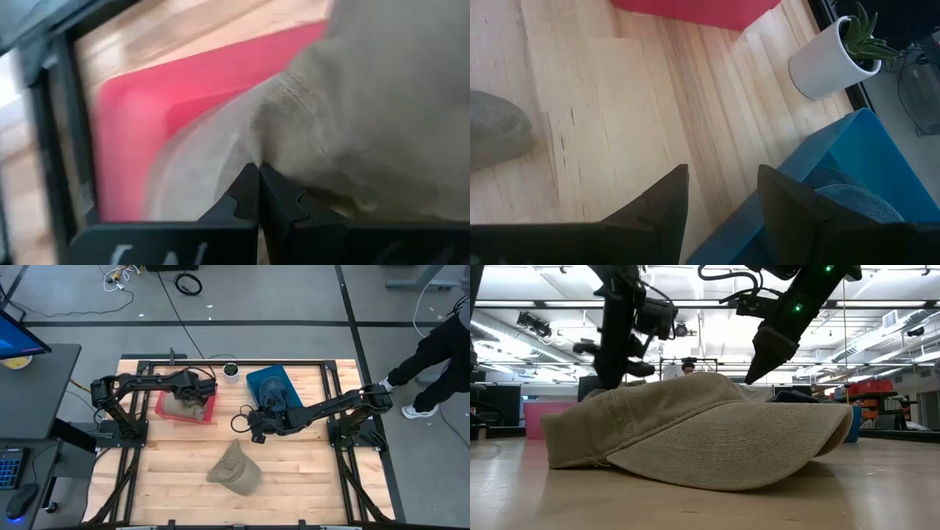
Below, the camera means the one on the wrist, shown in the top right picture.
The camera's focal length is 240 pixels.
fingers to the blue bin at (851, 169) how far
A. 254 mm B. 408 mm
A. 254 mm
